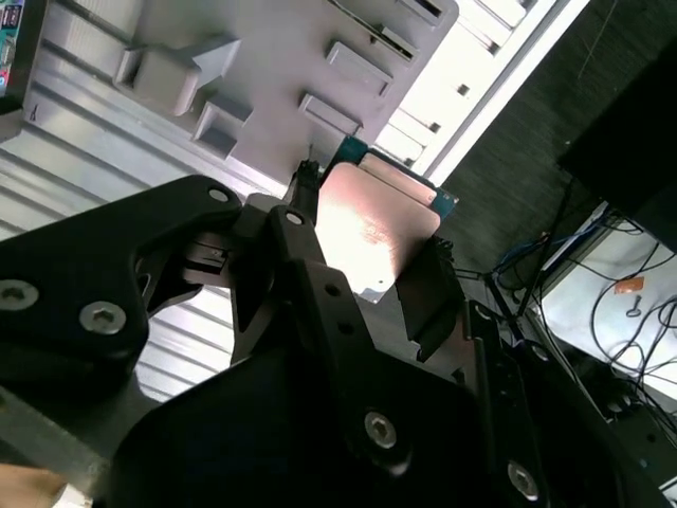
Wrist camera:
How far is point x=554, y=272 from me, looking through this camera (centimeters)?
132.7 centimeters.
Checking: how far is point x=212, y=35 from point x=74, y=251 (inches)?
12.9 inches.
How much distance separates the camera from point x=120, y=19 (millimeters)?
340 millimeters.
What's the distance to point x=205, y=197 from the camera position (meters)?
0.101 meters.
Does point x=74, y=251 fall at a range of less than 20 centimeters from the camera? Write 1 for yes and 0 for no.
1
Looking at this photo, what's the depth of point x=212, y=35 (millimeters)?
341 millimeters.
